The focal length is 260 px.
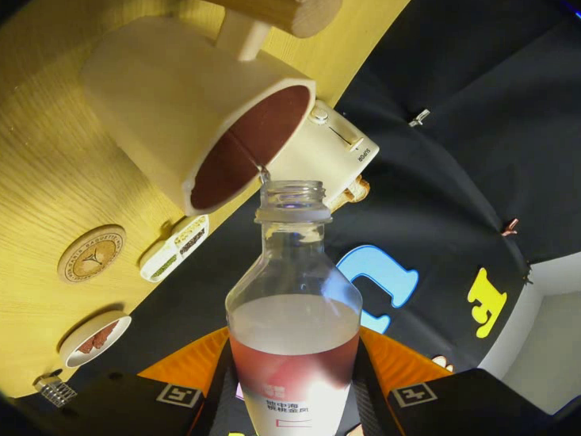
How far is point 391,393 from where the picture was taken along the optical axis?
6.4 centimetres

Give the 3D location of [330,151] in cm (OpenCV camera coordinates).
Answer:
(6.8, -13.0, 42.3)

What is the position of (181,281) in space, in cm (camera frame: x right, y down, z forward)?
(-29.9, 19.8, 64.5)

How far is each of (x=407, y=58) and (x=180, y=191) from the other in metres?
1.174

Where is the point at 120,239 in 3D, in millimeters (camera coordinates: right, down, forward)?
(-176, 25, 226)

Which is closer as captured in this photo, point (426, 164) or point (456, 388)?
point (456, 388)

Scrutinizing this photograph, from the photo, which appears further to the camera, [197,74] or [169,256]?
[169,256]

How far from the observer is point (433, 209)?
3.303ft

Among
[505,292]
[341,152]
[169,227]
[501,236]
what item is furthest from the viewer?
[501,236]

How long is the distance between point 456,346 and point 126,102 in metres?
1.259

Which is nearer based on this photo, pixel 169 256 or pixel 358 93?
pixel 169 256

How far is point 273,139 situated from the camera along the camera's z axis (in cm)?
13.5

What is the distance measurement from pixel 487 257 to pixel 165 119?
4.667 feet

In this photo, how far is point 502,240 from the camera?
3.636 feet

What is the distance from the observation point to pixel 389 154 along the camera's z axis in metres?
1.049

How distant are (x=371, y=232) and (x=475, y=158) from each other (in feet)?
2.463

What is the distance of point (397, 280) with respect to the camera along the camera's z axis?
0.838 meters

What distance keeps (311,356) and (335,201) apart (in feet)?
1.471

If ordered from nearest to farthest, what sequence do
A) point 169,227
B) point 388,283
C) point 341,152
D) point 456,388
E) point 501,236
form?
point 456,388 → point 169,227 → point 341,152 → point 388,283 → point 501,236

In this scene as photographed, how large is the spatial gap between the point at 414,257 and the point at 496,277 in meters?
0.637

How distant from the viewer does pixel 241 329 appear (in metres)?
0.099

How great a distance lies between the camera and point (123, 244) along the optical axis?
239mm

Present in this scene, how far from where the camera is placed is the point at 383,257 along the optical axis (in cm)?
85.4
